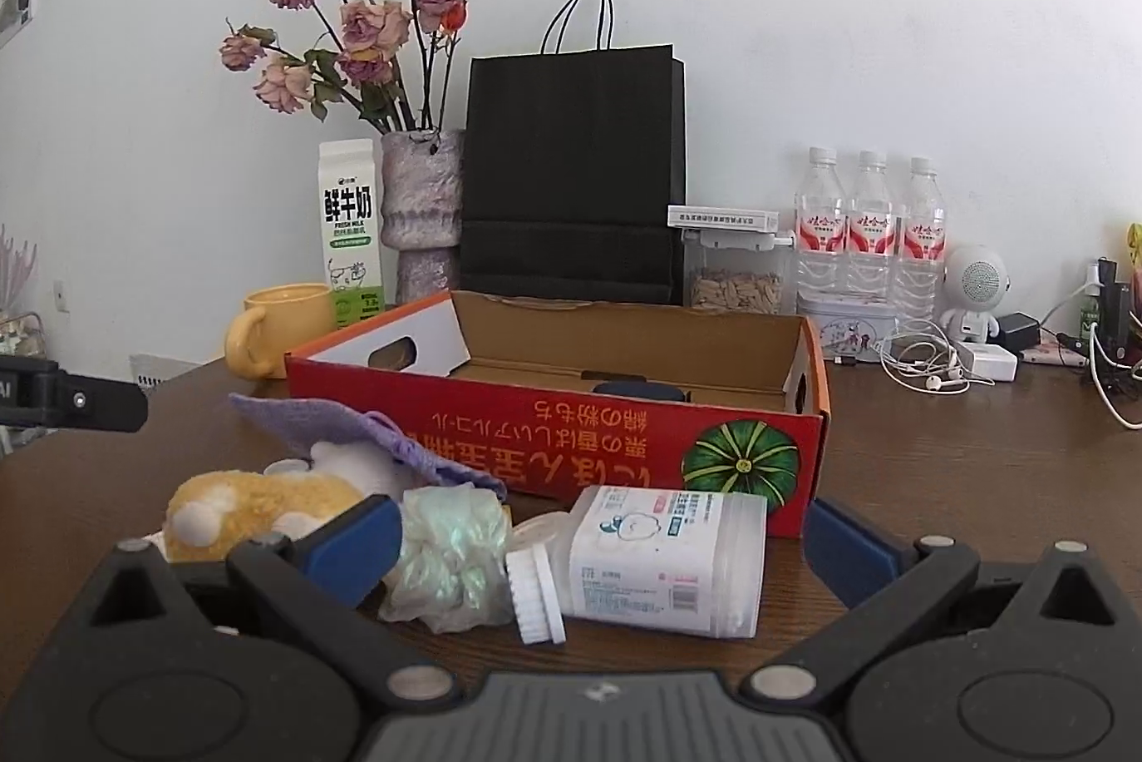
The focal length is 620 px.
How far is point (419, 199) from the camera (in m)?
0.706
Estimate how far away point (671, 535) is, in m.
0.233
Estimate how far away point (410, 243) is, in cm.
72.3
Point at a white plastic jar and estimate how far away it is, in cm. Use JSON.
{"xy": [633, 556], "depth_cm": 22.6}
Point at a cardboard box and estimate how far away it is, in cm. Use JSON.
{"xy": [744, 372], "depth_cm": 51.1}
